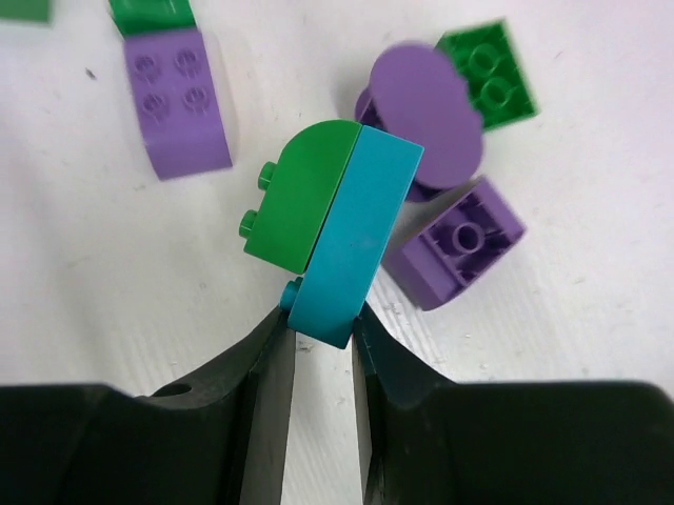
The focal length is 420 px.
length (the green lego at x=281, y=234) ... 1.7 inches.
the purple lego at x=166, y=62 measured length ... 2.3 inches.
width (the purple lego at x=166, y=62) ... 1.2 inches.
the green lego at x=281, y=234 grip opening ... 0.9 inches.
the small green plastic studded brick at x=480, y=53 distance from viewpoint ... 7.4 inches.
camera proximity the green lego at x=281, y=234 vs the purple lego at x=166, y=62 ... The green lego.
